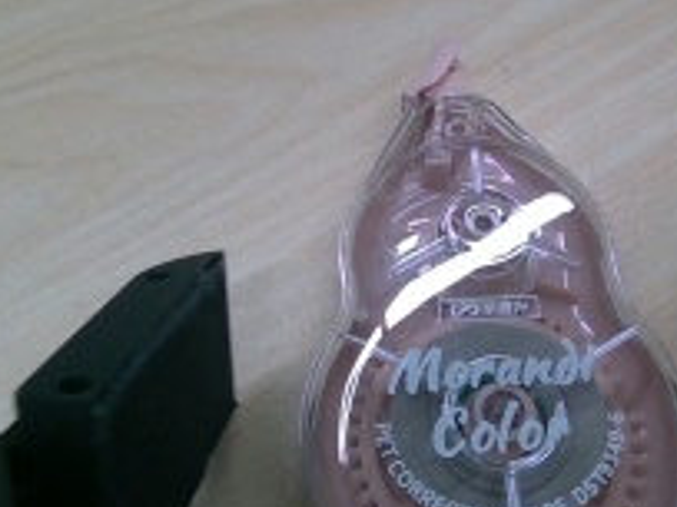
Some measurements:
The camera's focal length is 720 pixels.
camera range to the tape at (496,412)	8.9 cm
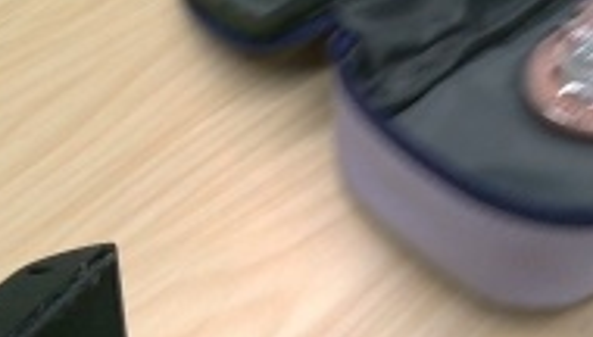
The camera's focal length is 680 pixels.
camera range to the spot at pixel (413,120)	23.1 cm
